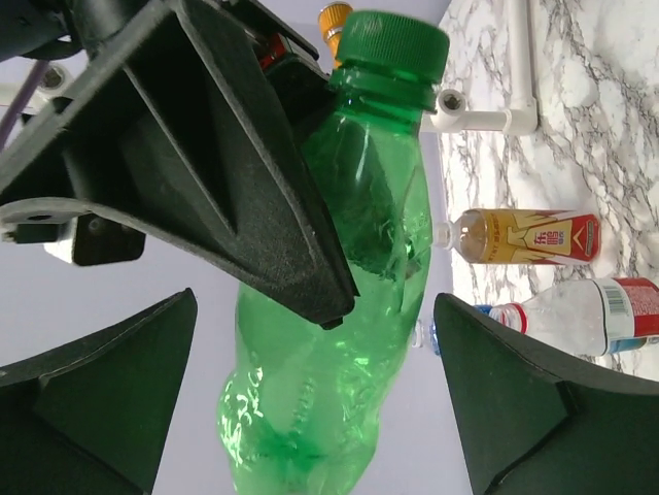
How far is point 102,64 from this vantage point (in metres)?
0.10

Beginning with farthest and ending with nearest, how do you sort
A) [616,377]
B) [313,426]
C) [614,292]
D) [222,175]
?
1. [614,292]
2. [313,426]
3. [222,175]
4. [616,377]

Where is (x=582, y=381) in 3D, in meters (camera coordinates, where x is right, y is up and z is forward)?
(0.045, -0.023, 0.072)

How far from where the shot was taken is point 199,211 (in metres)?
0.11

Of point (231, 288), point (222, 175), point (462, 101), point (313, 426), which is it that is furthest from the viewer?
point (231, 288)

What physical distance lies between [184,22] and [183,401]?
0.71 metres

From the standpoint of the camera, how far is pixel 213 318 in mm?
725

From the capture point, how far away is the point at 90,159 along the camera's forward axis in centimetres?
11.8

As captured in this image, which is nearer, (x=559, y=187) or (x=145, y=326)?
(x=145, y=326)

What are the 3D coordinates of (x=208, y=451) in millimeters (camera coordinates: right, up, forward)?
(-210, -334, 675)

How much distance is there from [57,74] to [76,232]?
360 mm

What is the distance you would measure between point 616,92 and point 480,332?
18.19 inches

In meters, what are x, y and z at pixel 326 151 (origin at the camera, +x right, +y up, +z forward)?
(-0.002, 0.028, 0.110)

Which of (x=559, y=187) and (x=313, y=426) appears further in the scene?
(x=559, y=187)

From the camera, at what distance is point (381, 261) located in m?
0.11

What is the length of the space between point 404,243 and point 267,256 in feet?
0.13

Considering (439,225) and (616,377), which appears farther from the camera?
(439,225)

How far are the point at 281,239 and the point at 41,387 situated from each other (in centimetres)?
5.5

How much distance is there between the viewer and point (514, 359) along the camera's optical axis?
0.285 feet

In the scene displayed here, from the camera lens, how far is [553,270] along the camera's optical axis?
523mm

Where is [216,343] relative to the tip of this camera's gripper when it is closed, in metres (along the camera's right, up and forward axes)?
(-0.200, -0.143, 0.566)

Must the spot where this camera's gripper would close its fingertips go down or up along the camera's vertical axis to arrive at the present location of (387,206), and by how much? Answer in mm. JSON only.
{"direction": "up", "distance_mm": 31}

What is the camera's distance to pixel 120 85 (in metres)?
0.10

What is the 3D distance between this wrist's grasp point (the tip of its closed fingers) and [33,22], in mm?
159

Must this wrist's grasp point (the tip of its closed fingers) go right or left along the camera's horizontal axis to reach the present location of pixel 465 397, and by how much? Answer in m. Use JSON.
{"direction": "right", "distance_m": 0.045}

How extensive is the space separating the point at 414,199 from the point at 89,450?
100mm

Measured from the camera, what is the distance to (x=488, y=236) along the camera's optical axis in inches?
16.74
